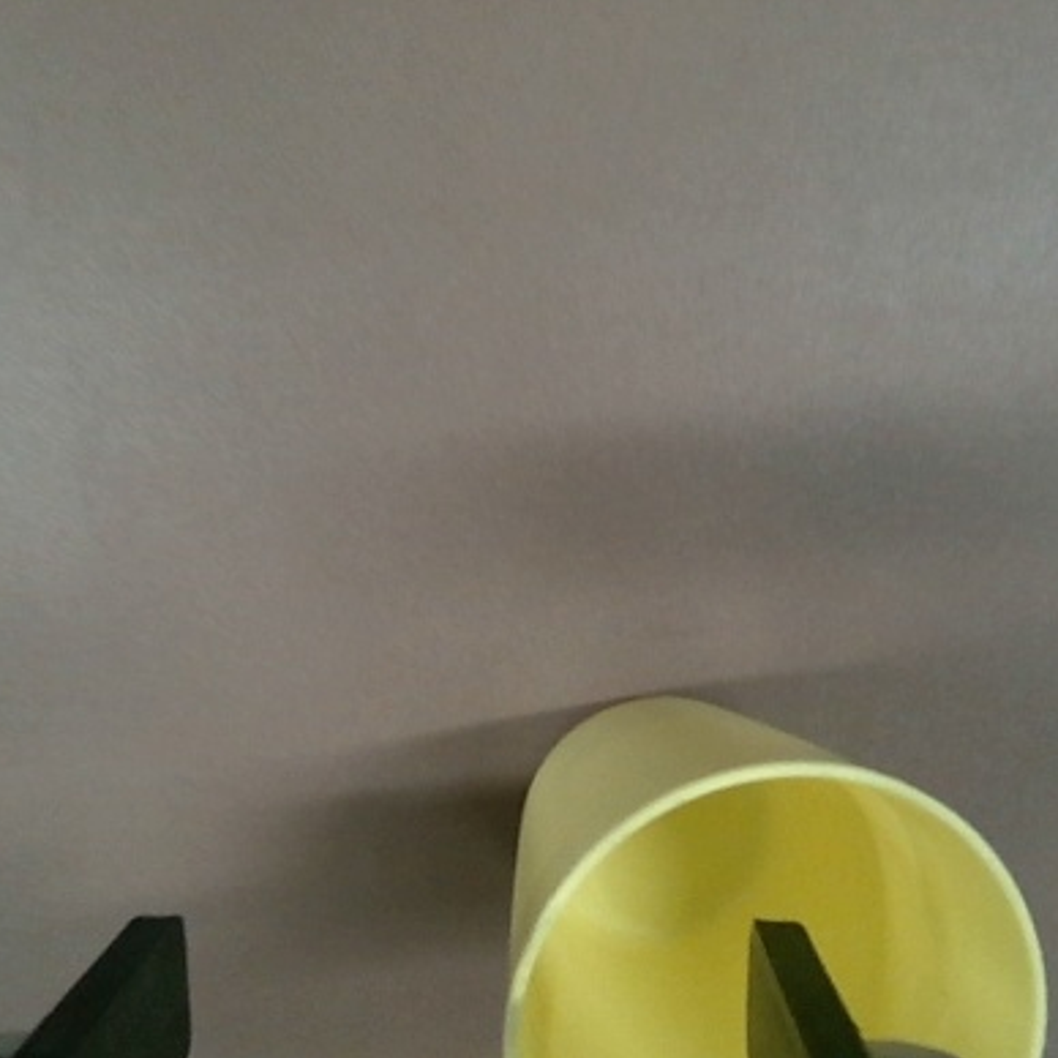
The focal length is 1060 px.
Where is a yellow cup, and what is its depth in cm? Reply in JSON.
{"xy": [677, 873], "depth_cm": 21.5}
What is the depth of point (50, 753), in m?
0.200
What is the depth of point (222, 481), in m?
0.197
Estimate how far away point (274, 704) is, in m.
0.203
